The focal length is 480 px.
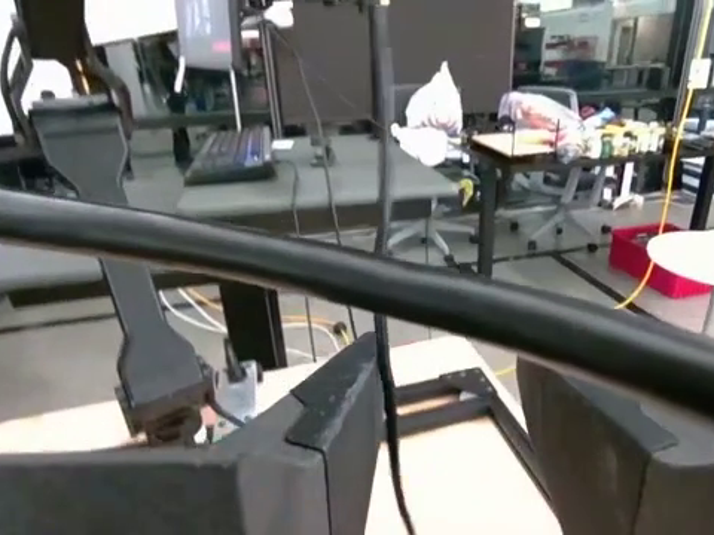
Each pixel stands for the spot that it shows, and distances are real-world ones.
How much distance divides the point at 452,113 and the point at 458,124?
0.237 ft

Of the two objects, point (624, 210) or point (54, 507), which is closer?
point (54, 507)

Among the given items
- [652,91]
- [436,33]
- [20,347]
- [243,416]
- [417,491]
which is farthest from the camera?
[652,91]

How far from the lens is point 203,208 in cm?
77.3

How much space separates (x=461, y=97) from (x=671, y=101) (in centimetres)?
172.5

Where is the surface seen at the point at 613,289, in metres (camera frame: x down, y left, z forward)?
(0.118, -1.410, 2.498)

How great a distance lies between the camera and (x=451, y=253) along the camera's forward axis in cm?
300.8

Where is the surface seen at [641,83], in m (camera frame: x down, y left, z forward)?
(-1.407, -2.175, 3.440)

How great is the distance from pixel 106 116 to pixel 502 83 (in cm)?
308.7

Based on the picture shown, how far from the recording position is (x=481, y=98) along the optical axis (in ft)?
10.22

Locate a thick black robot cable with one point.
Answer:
[549, 335]

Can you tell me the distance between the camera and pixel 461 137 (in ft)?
8.52

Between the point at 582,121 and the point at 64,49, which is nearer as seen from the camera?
the point at 64,49

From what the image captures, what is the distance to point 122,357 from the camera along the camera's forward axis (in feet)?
1.56

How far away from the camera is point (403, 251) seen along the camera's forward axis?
309.3 centimetres

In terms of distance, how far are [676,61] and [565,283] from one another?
2214 mm

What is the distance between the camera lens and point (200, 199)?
0.81 metres

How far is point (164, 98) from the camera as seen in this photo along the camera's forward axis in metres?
3.34

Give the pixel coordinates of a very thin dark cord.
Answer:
(388,401)
